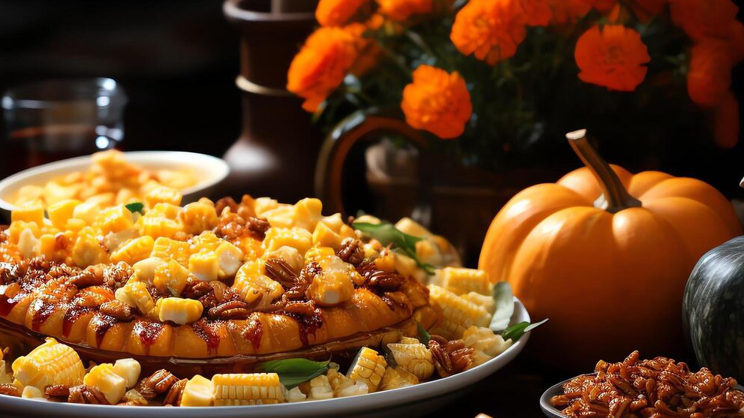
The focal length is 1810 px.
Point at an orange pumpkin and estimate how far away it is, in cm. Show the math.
Pixel: (606, 257)
Edge pixels: (515, 292), (731, 208)
Apparent size = sqrt((731 - 515)**2 + (292 - 208)**2) = 232 px
True size ~ 14.0 cm
Distance = focal length * true size / apparent size = 1810 * 14.0 / 232 = 109.2 cm
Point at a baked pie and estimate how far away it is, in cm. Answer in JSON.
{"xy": [191, 280], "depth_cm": 101.5}
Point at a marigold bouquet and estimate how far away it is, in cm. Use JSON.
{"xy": [519, 33], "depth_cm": 114.6}
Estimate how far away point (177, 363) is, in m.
0.981
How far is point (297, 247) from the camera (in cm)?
105.2
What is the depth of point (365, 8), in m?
1.265
